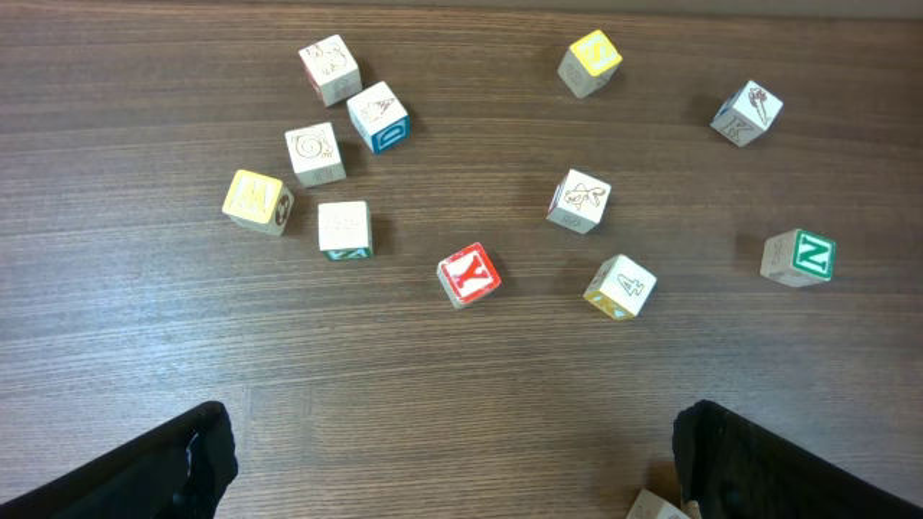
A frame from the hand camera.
1. Closer to the gripper's fingertips: the pale wooden cube at 747,113 or the plain cube at 581,193?
plain cube
2. Getting the pale wooden cube at 747,113 to the red-marked cube at 466,271 means moving it which way on screen, right or left?
left
3. In the image, to move the red-marked cube at 466,271 to the plain cube at 581,193, is the direction down or up?
up
4. Moving 80 millimetres along the pointing direction, do the gripper's fingertips overshoot the red-marked cube at 466,271? Yes or no?
no
